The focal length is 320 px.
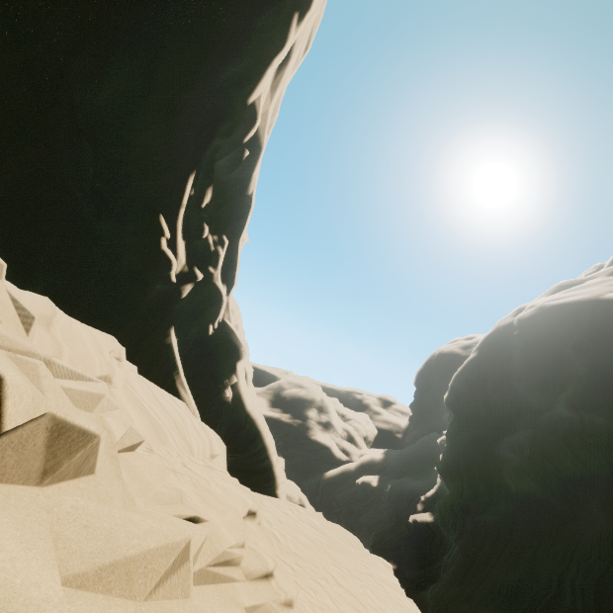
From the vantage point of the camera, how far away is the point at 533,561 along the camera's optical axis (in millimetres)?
21937

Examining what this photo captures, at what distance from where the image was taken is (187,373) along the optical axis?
60.8 feet

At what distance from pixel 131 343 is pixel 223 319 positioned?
685 centimetres

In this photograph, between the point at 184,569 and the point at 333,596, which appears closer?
the point at 184,569

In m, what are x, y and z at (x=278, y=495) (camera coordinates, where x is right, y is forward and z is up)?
(-2.41, 26.71, -16.04)

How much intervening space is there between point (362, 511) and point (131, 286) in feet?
196

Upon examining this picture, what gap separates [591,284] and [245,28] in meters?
35.8

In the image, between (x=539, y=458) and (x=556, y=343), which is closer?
(x=539, y=458)

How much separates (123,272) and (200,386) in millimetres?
9010

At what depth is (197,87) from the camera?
34.5 ft

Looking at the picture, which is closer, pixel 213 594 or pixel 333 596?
pixel 213 594

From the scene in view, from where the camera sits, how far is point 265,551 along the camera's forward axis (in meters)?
6.38

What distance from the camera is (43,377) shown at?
1.80 m

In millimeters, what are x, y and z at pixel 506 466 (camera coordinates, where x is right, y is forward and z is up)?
(17732, 28083, -14178)

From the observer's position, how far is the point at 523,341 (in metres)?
31.8

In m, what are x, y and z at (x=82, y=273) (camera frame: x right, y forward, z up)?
(-8.06, 11.35, 1.18)

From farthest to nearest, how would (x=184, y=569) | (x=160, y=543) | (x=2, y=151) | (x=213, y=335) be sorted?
(x=213, y=335) → (x=2, y=151) → (x=184, y=569) → (x=160, y=543)

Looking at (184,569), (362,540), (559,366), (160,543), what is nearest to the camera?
(160,543)

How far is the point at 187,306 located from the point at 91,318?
4649mm

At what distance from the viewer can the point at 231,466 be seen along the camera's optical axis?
24.9 m

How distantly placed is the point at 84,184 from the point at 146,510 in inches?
433

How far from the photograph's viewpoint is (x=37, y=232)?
31.2ft

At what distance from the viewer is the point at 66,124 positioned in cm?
886
